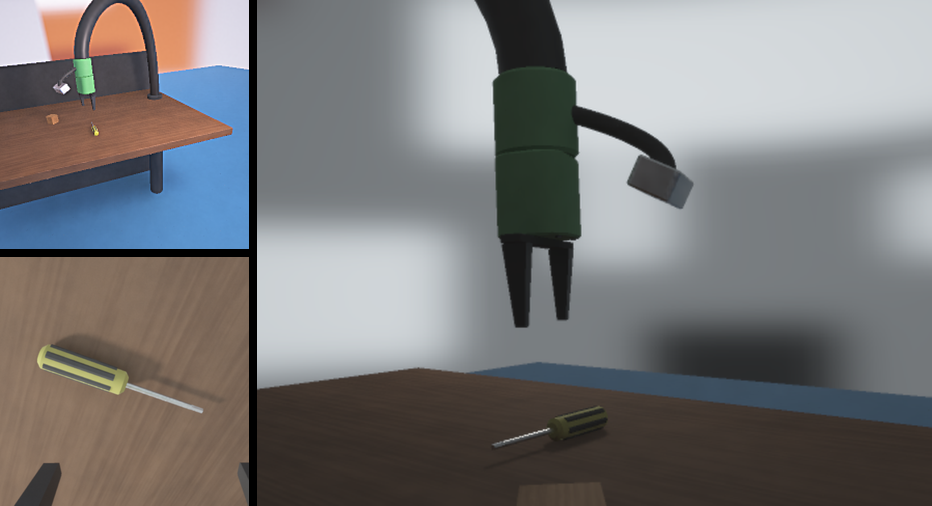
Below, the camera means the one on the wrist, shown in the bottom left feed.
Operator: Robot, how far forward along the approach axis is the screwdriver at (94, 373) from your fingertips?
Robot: Roughly 76 mm
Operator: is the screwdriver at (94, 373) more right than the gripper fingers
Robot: Nope
